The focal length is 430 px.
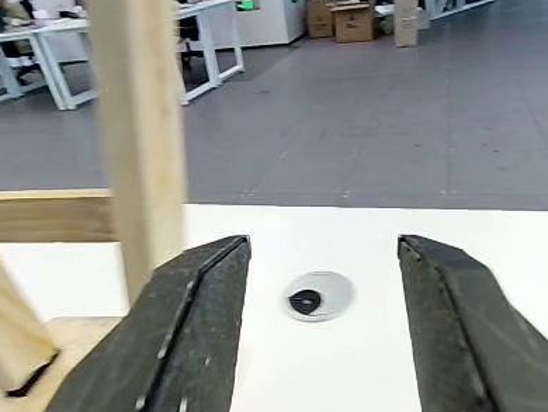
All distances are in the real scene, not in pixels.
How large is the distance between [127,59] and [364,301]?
20.3 cm

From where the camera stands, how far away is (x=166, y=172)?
20.2cm

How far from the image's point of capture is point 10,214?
23.0 centimetres

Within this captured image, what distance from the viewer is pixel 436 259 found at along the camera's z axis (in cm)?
7.5

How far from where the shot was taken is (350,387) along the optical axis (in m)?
0.234

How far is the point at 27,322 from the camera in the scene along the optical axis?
276 mm

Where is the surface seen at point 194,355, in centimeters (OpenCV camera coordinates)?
(-1.2, 2.2, 6.6)

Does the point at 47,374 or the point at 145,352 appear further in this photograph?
the point at 47,374

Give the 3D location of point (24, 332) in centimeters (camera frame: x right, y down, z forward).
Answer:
(-14.7, 7.6, 27.3)

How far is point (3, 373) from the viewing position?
0.261 meters

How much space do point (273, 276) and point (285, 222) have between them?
68mm

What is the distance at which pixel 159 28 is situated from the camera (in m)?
0.178

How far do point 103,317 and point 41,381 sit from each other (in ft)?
0.185

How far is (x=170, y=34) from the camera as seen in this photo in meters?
0.186

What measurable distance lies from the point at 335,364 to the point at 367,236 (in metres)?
0.124

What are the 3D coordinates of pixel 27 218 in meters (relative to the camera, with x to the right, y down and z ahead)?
(-0.120, 0.007, 0.228)

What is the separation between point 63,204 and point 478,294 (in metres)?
0.201

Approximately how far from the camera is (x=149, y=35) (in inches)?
6.80

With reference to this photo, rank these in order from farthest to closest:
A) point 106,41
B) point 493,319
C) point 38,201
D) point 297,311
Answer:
point 297,311, point 38,201, point 106,41, point 493,319

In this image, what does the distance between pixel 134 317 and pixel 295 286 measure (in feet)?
0.827

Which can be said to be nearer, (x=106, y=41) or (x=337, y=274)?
(x=106, y=41)

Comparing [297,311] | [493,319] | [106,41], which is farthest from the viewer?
[297,311]
